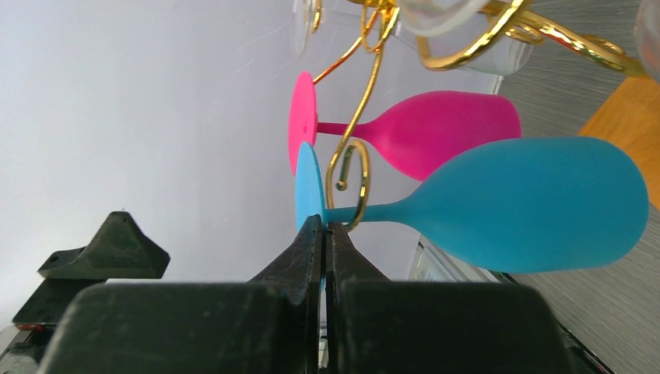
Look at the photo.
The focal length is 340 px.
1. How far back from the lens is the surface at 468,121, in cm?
The surface at 468,121 lies at roughly 25.1 cm from the camera.
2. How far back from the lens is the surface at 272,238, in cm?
The surface at 272,238 lies at roughly 63.2 cm from the camera.
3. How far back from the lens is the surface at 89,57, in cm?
The surface at 89,57 lies at roughly 44.7 cm from the camera.
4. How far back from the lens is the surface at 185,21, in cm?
The surface at 185,21 lies at roughly 45.7 cm from the camera.
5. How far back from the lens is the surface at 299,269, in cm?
The surface at 299,269 lies at roughly 8.9 cm from the camera.
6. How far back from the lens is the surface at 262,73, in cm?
The surface at 262,73 lies at roughly 51.0 cm from the camera.
